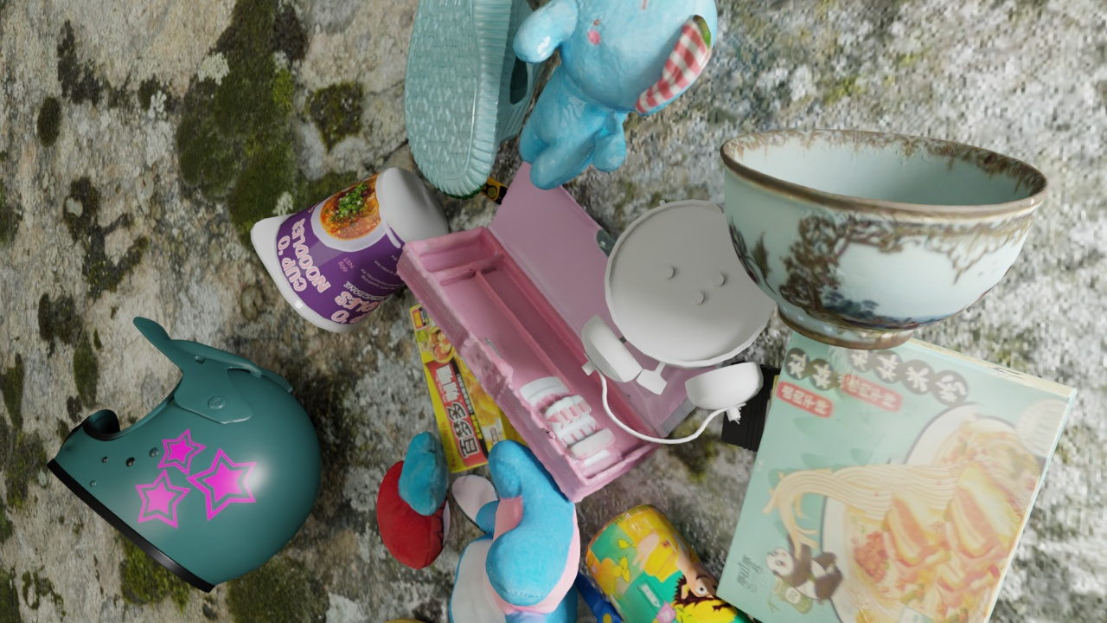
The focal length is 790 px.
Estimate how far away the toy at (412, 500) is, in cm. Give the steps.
Endpoints: (420, 433), (420, 569)
True span: about 11.9 cm
Span in the image = 569 - 433 = 136 px
Depth = focal length * true span / span in the image = 790 * 11.9 / 136 = 69.1 cm
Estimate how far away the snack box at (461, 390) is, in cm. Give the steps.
Endpoints: (416, 304), (521, 443)
True span: about 15.1 cm
Span in the image = sqrt((521 - 416)^2 + (443 - 304)^2) = 174 px
Depth = focal length * true span / span in the image = 790 * 15.1 / 174 = 68.6 cm
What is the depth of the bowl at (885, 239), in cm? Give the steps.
Endpoints: (724, 191), (1048, 191)
True span: about 17.5 cm
Span in the image = 1048 - 724 = 324 px
Depth = focal length * true span / span in the image = 790 * 17.5 / 324 = 42.7 cm
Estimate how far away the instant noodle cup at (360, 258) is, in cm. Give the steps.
Endpoints: (279, 291), (434, 196)
True span: about 16.0 cm
Span in the image = sqrt((434 - 279)^2 + (291 - 196)^2) = 182 px
Depth = focal length * true span / span in the image = 790 * 16.0 / 182 = 69.5 cm
